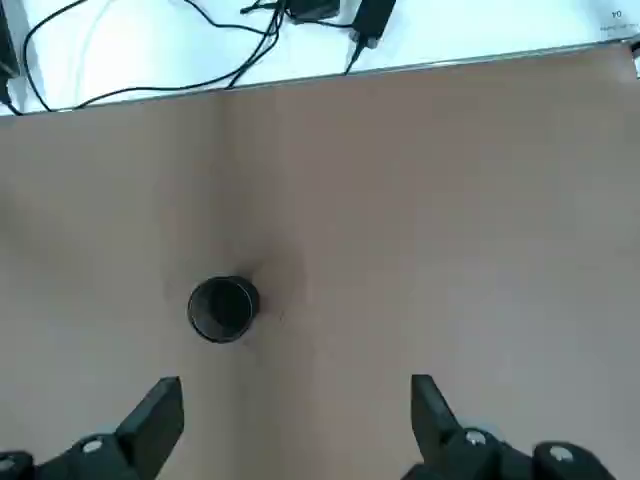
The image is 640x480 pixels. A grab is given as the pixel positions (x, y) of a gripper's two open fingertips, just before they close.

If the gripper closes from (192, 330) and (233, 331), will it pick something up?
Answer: No

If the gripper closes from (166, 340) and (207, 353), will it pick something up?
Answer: No

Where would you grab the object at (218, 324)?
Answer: [[243, 340], [245, 278]]

